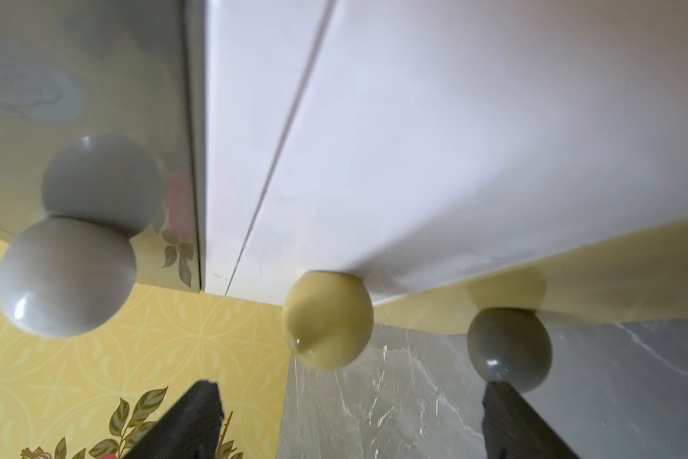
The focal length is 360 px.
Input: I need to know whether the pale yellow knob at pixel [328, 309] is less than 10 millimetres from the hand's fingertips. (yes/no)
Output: No.
